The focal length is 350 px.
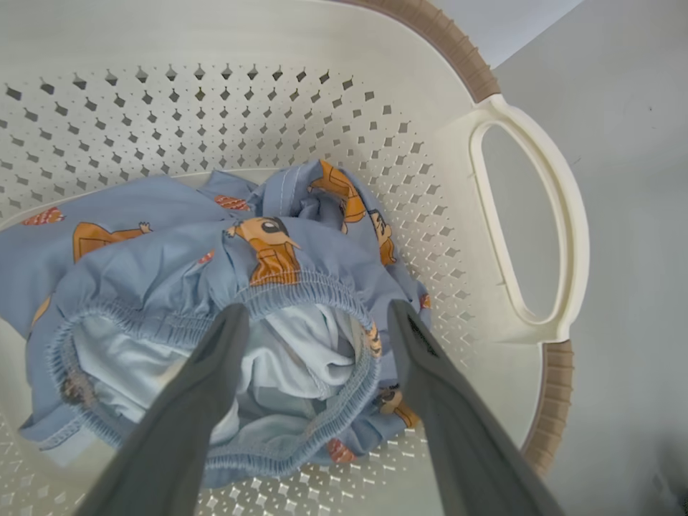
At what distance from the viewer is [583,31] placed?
416mm

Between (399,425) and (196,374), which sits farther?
(399,425)

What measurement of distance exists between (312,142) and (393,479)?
17.8 cm

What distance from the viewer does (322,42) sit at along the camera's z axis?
139 millimetres

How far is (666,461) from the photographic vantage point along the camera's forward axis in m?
0.413

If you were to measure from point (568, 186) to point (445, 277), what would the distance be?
0.076 m

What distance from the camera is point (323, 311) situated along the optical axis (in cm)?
15.7

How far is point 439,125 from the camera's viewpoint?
164mm

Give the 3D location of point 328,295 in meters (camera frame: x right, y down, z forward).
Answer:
(-0.006, 0.015, 0.142)

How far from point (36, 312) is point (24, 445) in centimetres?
6.9

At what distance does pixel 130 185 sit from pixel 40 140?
53 mm

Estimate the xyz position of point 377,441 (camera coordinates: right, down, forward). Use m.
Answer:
(0.017, 0.094, 0.184)

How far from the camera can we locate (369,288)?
15.8 cm

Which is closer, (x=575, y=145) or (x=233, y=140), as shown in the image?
(x=233, y=140)

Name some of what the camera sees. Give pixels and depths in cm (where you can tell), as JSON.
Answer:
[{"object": "basket wall", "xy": [84, 107]}, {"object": "handle", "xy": [537, 214], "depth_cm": 35.4}, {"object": "clothes", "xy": [170, 266], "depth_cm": 16.2}]

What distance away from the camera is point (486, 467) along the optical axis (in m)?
0.063

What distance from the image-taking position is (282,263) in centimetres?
14.5

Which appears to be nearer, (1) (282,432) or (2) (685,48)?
(1) (282,432)
